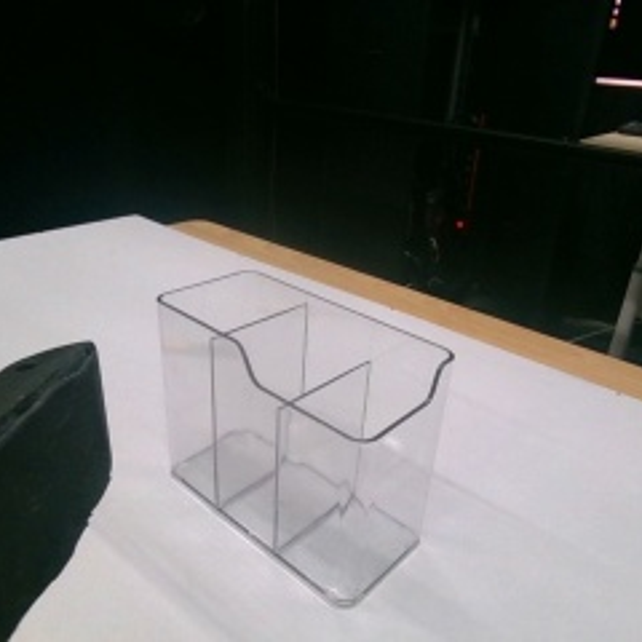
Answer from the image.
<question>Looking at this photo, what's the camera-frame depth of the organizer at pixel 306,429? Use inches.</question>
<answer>The depth is 8.6 inches.</answer>
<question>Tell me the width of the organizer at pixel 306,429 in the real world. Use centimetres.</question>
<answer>Around 13.1 centimetres across.</answer>
